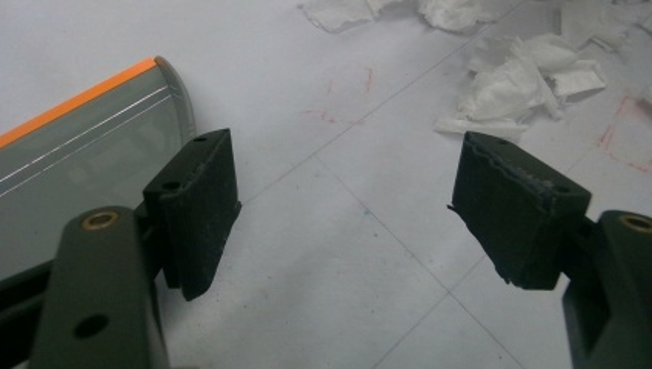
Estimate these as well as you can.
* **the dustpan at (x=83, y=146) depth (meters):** 0.187
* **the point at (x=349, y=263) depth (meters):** 0.151
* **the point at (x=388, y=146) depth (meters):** 0.178
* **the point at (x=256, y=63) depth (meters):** 0.211
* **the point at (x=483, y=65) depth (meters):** 0.200
